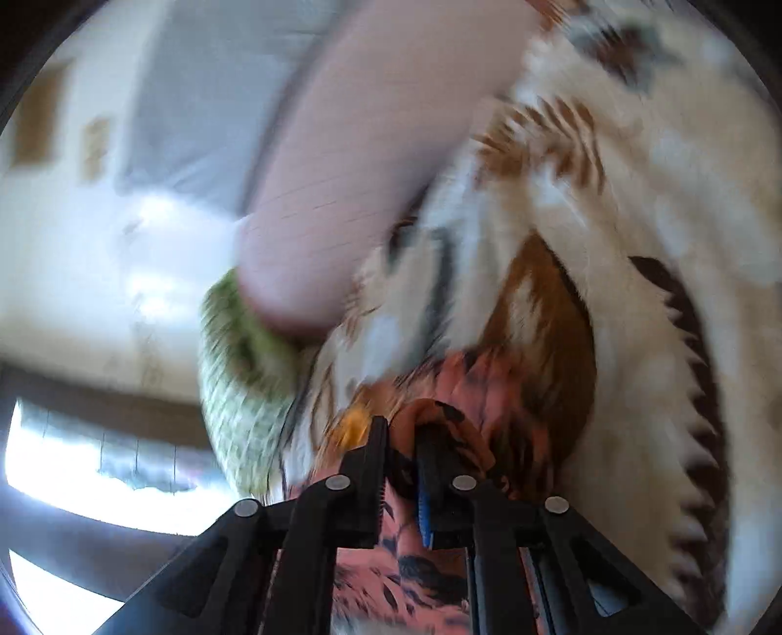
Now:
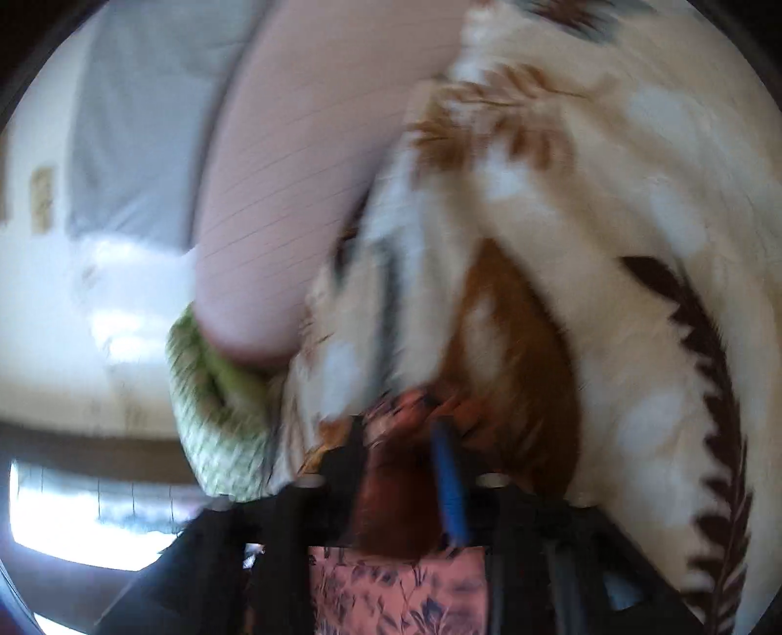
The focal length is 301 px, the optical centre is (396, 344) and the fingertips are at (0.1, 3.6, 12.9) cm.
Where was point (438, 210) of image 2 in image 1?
[494, 209]
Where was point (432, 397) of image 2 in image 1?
[472, 357]
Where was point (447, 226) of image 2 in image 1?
[501, 222]
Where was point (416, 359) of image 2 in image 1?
[463, 327]
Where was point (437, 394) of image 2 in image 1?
[477, 354]
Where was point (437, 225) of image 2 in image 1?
[492, 221]
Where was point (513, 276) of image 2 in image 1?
[554, 264]
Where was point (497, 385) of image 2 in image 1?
[529, 348]
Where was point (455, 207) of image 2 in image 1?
[509, 208]
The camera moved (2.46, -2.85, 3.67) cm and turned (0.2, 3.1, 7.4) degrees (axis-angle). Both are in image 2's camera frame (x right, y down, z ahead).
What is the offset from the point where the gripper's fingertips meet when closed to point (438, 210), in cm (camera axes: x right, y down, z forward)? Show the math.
Same point in image 1: (494, 209)
Lens distortion: too large to triangulate
Depth by eye ≈ 17.5 cm
Right of the camera ≈ 2.7 cm
Down from the camera ≈ -8.4 cm
From the fingertips = (right, down, depth) - fingertips = (2.7, -8.4, 17.5) - (0.1, 3.6, 12.9) = (2.6, -12.0, 4.6) cm
Between the fingers? no
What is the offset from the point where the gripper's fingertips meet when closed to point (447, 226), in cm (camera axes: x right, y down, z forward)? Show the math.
Same point in image 1: (501, 222)
Lens distortion: too large to triangulate
Depth by eye ≈ 17.2 cm
Right of the camera ≈ 3.1 cm
Down from the camera ≈ -7.2 cm
From the fingertips = (right, down, depth) - fingertips = (3.1, -7.2, 17.2) - (0.1, 3.6, 12.9) = (3.0, -10.8, 4.3) cm
Between the fingers? no
